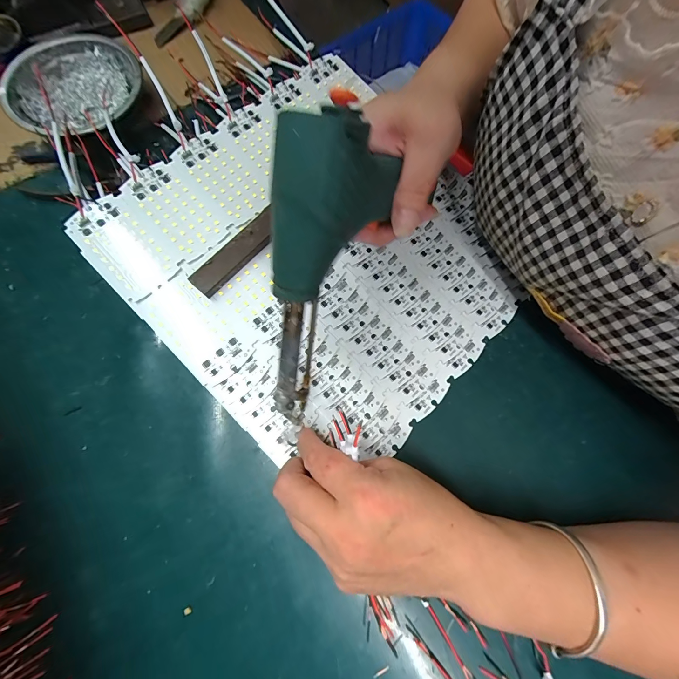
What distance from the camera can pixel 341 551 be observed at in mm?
170

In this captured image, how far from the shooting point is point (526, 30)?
0.186 meters

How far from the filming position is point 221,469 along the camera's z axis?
25.5 centimetres

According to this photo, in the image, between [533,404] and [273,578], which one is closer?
[273,578]

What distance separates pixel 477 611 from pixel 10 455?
0.350 m

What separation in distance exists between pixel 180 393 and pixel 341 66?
0.351m

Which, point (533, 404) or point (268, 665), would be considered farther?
point (533, 404)

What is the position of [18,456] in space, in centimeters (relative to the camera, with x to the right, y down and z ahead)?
(-25.2, 9.2, 25.3)

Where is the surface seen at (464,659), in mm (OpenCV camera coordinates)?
(86, 219, 221)

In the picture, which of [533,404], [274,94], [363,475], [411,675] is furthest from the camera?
[274,94]

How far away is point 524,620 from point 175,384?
28.5cm

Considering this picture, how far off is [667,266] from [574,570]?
16.7cm

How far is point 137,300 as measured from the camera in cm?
25.3

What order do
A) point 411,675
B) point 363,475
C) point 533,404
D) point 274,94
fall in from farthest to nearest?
point 274,94 → point 533,404 → point 411,675 → point 363,475

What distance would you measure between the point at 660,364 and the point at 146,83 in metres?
0.521

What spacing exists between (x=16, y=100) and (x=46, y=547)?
0.399 m

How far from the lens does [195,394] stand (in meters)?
0.271

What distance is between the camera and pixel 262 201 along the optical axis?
28.1 cm

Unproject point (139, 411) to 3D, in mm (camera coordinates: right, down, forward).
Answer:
(-166, 60, 267)

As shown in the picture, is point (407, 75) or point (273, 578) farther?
point (407, 75)

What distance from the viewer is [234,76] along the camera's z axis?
370mm

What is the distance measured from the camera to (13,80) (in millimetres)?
308

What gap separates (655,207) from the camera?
164 millimetres
